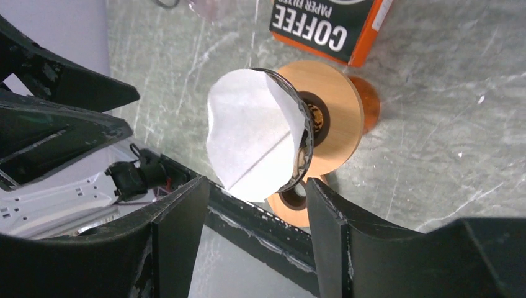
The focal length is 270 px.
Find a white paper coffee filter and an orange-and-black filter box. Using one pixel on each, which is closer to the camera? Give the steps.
White paper coffee filter: at (256, 119), depth ≈ 20.4 cm
Orange-and-black filter box: at (329, 27), depth ≈ 33.1 cm
Compare the depths: 20.4 < 33.1
Answer: white paper coffee filter
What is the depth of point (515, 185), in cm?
30.2
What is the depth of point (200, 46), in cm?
53.9
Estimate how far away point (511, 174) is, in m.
0.30
